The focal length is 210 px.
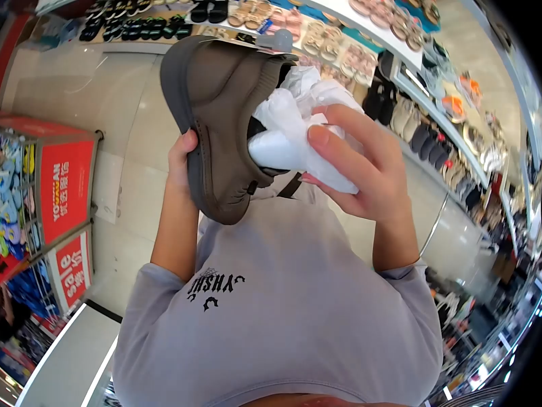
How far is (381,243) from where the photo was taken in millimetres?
279

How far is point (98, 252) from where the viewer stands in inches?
57.02

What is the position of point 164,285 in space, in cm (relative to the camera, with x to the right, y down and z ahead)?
(-16.7, 13.2, 28.3)

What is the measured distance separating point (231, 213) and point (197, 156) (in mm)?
104

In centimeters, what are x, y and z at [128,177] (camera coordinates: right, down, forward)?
(-110.8, -21.7, 134.9)

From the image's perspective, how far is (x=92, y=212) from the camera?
1286mm

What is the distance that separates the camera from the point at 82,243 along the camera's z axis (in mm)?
1195

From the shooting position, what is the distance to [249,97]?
5.49 inches

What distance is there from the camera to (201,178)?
9.68 inches

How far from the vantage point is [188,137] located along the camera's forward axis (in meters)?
0.190

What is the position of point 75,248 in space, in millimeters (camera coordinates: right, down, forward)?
(-1549, 363, 1076)

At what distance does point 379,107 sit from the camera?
0.977 m

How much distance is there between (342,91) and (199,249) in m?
0.381

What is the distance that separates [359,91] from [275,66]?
3.735 ft

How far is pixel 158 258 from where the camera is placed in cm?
30.8
